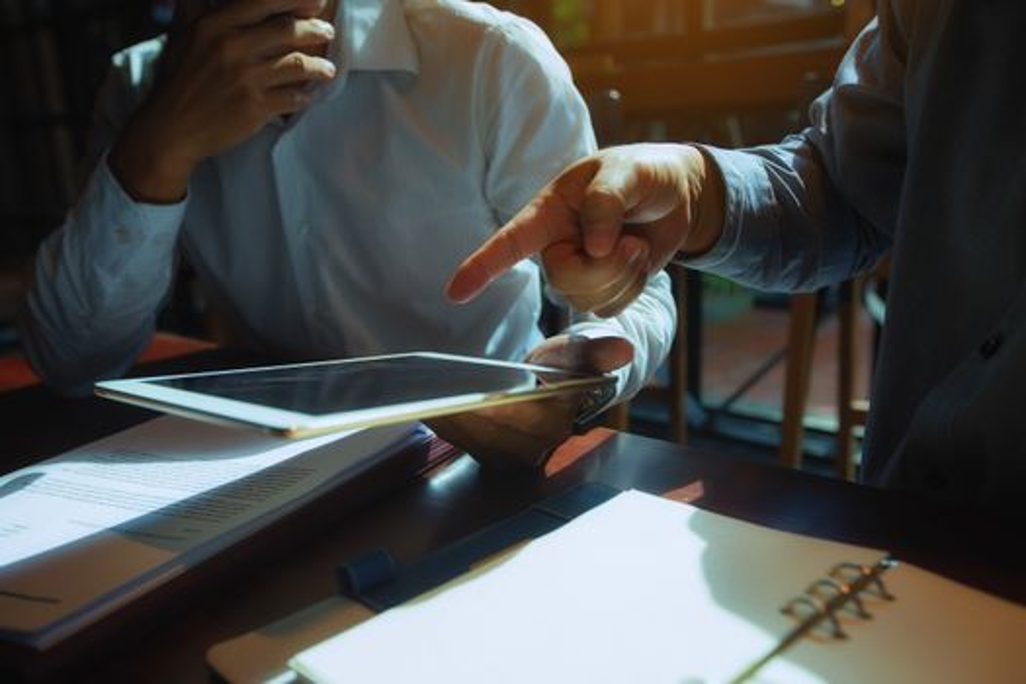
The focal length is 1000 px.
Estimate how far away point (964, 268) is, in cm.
63.8
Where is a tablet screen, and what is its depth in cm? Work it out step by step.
Location: (358, 384)
Edge pixels: (159, 384), (542, 380)
Apparent size = sqrt((542 - 159)^2 + (384 - 380)^2) = 383 px
Real size: about 20.4 cm
Depth = focal length * real size / apparent size = 1000 * 20.4 / 383 = 53.3 cm
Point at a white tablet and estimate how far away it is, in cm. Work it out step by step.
Location: (350, 391)
Edge pixels: (100, 395), (612, 380)
Apparent size = sqrt((612 - 100)^2 + (395 - 380)^2) = 512 px
Real size: about 26.0 cm
Depth = focal length * real size / apparent size = 1000 * 26.0 / 512 = 50.8 cm
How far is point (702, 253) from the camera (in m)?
0.719
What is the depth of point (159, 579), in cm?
49.5
